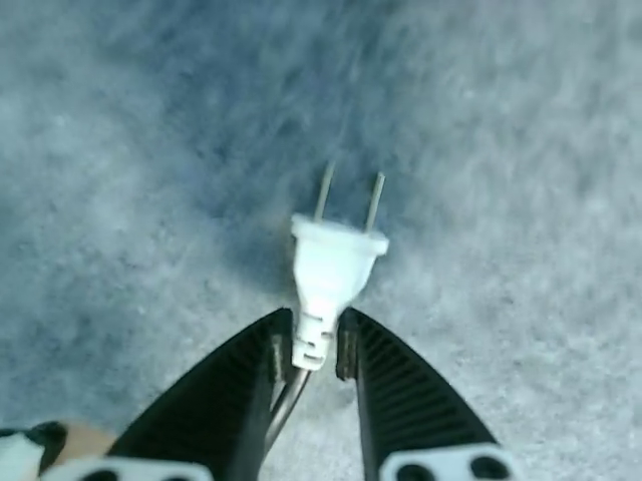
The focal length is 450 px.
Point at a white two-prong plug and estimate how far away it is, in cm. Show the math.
Location: (336, 263)
Edge pixels: (293, 267), (372, 267)
Size in the image = 372 − 293 = 79 px
Physical size ≈ 2.3 cm
Depth = focal length × physical size ÷ size in the image = 450 × 2.3 ÷ 79 = 13.1 cm
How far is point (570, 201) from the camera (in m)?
0.135
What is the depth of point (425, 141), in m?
0.127
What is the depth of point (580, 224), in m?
0.138
